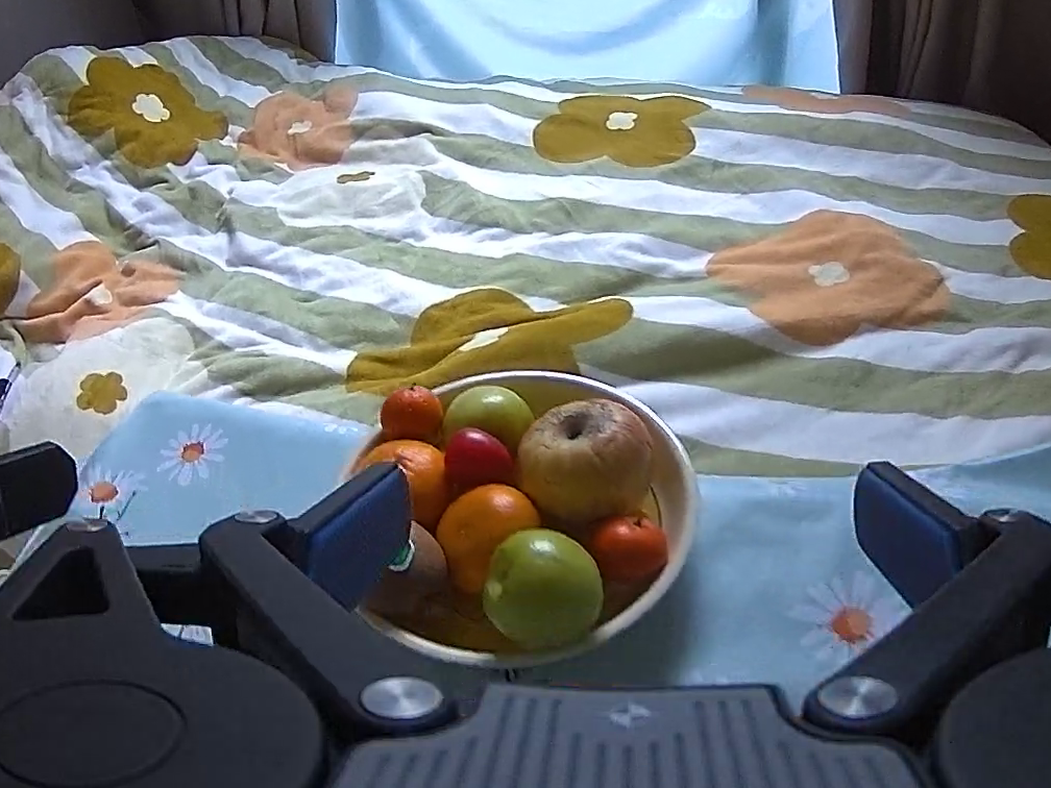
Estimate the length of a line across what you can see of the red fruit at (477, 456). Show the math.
Physical size ≈ 3.6 cm
Endpoints: (444, 461), (510, 452)
Apparent size = sqrt((510 - 444)^2 + (461 - 452)^2) = 67 px
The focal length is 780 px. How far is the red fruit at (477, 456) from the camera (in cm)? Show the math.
Distance from the camera = focal length * physical size / apparent size = 780 * 3.6 / 67 = 41.9 cm
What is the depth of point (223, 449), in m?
0.47
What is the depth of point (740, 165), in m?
1.14
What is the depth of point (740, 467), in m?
0.70
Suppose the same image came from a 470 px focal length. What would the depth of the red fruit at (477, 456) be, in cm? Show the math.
Distance from the camera = focal length * physical size / apparent size = 470 * 3.6 / 67 = 25.3 cm
